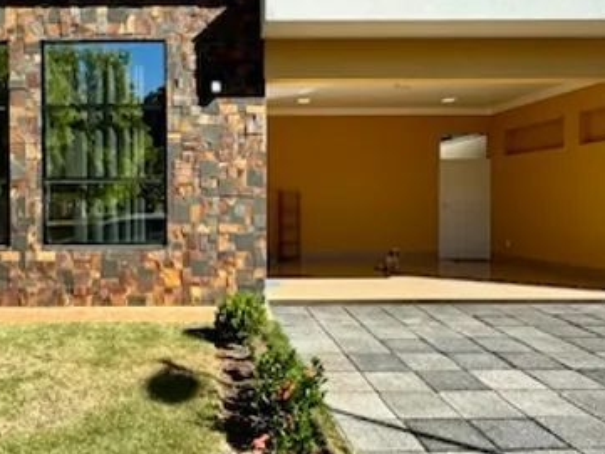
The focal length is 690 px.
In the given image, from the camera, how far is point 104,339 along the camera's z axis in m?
6.39

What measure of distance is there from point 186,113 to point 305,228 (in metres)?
6.62

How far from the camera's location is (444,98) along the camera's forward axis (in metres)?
13.3

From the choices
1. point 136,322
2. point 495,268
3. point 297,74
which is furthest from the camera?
point 495,268

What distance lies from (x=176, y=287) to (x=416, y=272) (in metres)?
5.33

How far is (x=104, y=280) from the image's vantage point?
793 cm

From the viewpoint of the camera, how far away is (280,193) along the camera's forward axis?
14.2 meters

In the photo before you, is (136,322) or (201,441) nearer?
(201,441)

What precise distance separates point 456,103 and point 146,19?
7830 mm

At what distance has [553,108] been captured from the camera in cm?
1312

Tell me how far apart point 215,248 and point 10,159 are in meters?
2.64

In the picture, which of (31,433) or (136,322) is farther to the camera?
(136,322)

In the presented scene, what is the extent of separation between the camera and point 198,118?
8.00 meters

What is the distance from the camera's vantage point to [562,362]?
653cm

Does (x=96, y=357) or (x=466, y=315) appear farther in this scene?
(x=466, y=315)

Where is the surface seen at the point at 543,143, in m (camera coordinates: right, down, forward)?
(4.33, -1.57, 13.63)

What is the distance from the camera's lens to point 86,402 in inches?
191

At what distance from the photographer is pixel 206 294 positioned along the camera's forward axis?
26.7ft

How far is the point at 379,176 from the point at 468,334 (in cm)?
739

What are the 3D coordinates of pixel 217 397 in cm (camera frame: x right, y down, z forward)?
(-66, 126, 509)

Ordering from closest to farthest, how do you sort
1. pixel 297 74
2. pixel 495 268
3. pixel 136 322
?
1. pixel 136 322
2. pixel 297 74
3. pixel 495 268

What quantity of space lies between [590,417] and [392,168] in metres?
9.91

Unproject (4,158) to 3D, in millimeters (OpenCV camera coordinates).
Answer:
(-3567, -822, 7749)
